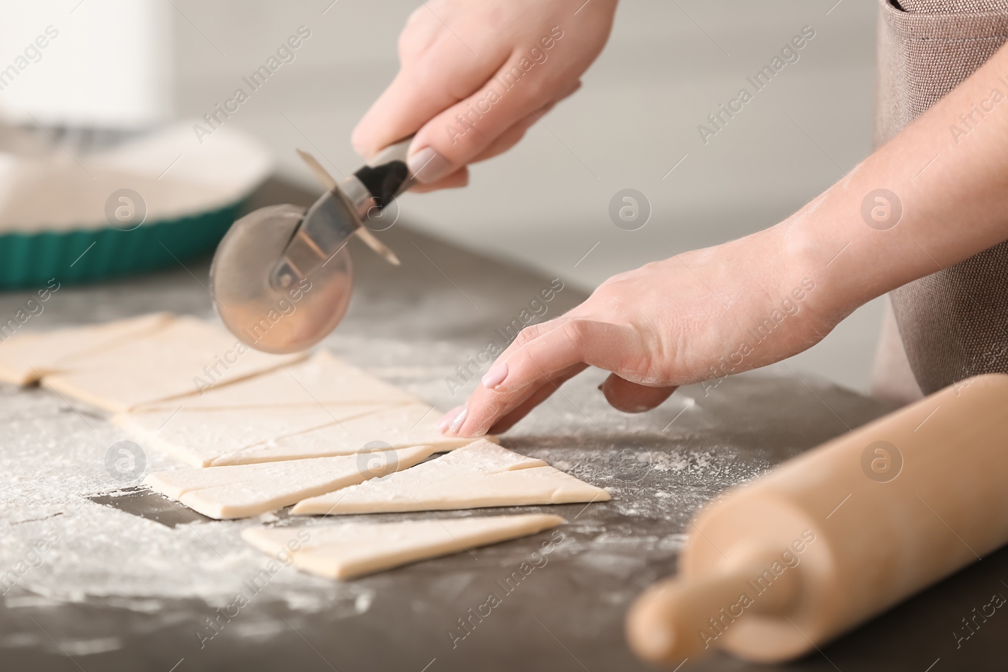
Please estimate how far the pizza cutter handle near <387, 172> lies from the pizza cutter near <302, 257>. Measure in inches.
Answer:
2.4 in
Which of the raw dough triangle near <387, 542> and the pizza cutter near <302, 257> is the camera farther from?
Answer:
The pizza cutter
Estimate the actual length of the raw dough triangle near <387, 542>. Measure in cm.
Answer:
13.6 cm
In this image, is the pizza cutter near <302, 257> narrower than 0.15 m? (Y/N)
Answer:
Y
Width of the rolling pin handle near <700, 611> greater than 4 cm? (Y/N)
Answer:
N
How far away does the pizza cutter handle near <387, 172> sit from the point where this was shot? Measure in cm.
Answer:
74.5 cm
